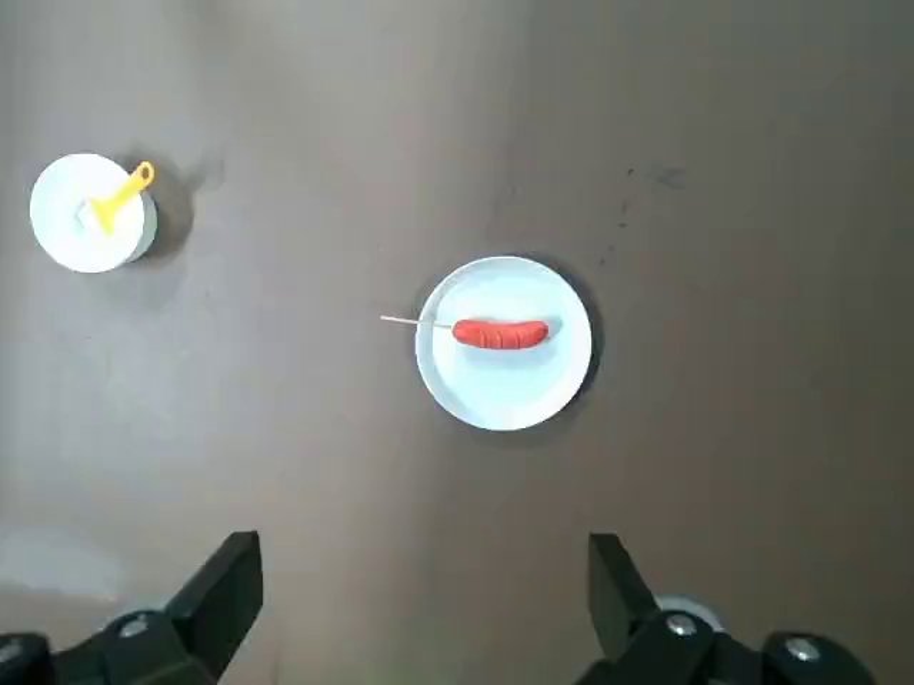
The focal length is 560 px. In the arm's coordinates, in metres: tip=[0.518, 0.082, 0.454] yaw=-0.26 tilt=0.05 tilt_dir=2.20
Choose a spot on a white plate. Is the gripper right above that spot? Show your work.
White plate: pixel (493, 388)
Spot straight below the gripper: (469, 361)
Gap right in the image: about 0.025 m
Gap up in the image: about -0.029 m
Image right, in the arm's axes = (cos(yaw), sin(yaw)) = (cos(-0.26), sin(-0.26)) = (0.966, -0.257)
Image up, in the arm's axes = (-sin(yaw), cos(yaw)) = (0.257, 0.966)
Move = gap right * image right + gap up * image up = 0.025 * (0.966, -0.257) + (-0.029) * (0.257, 0.966) = (0.017, -0.034) m
Target = tip + move = (0.518, 0.082) + (0.017, -0.034) = (0.535, 0.048) m
Length of the move = sqrt(0.017^2 + (-0.034)^2) = 0.038 m
Lined up (within 0.02 m)? 0.038 >= 0.02, so no
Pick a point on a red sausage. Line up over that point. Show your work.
Red sausage: pixel (480, 334)
Spot straight below the gripper: (469, 361)
Gap right in the image: about 0.012 m
Gap up in the image: about 0.031 m
Image right, in the arm's axes = (cos(yaw), sin(yaw)) = (cos(-0.26), sin(-0.26)) = (0.966, -0.257)
Image up, in the arm's axes = (-sin(yaw), cos(yaw)) = (0.257, 0.966)
Move = gap right * image right + gap up * image up = 0.012 * (0.966, -0.257) + 0.031 * (0.257, 0.966) = (0.020, 0.027) m
Target = tip + move = (0.518, 0.082) + (0.020, 0.027) = (0.538, 0.109) m
Length of the move = sqrt(0.020^2 + 0.027^2) = 0.034 m
Lined up to begin with (within 0.02 m)? 0.034 >= 0.02, so no
